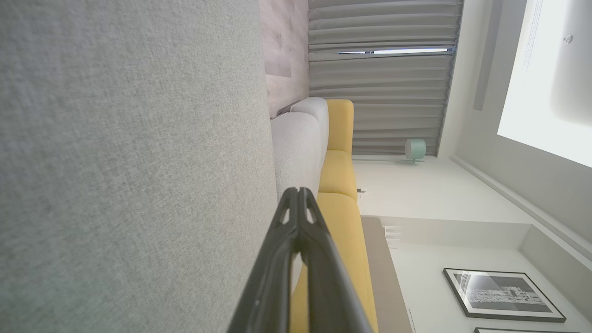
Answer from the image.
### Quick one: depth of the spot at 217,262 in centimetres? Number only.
21.1

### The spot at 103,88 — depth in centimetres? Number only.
10.8

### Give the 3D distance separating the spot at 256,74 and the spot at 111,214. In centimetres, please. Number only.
26.4

